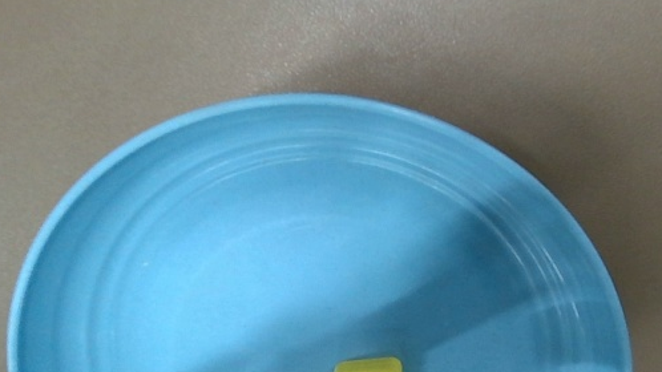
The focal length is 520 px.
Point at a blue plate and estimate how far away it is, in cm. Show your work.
Position in the image: (231, 234)
Edges: (9, 317), (624, 317)
Size in the image = 624 - 9 = 615 px
True size: about 18.6 cm
Depth = focal length * true size / size in the image = 520 * 18.6 / 615 = 15.7 cm
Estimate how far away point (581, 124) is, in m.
0.16
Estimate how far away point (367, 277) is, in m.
0.17
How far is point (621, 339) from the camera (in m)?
0.15
